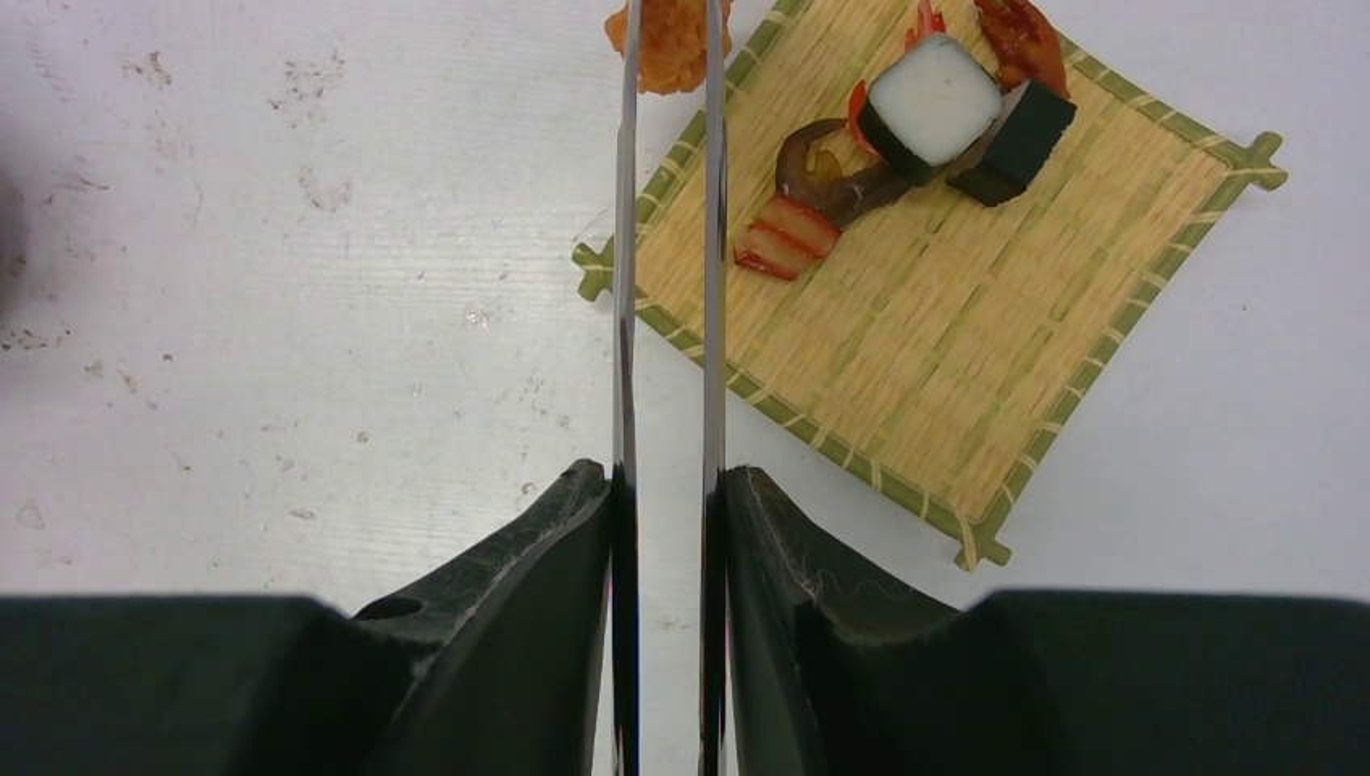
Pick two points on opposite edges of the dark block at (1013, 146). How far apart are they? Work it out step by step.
Actual size ~ 2.5 cm
Endpoints: (991, 131), (1043, 167)
Size in pixels = sqrt((1043 - 991)**2 + (167 - 131)**2) = 63 px
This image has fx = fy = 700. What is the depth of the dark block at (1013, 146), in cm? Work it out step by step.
Depth = focal length * actual size / size in pixels = 700 * 2.5 / 63 = 27.8 cm
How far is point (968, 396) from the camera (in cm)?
31.3
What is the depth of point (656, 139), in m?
0.31
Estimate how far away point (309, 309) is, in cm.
31.4
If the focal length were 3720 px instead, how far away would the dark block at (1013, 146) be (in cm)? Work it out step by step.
Depth = focal length * actual size / size in pixels = 3720 * 2.5 / 63 = 147.6 cm
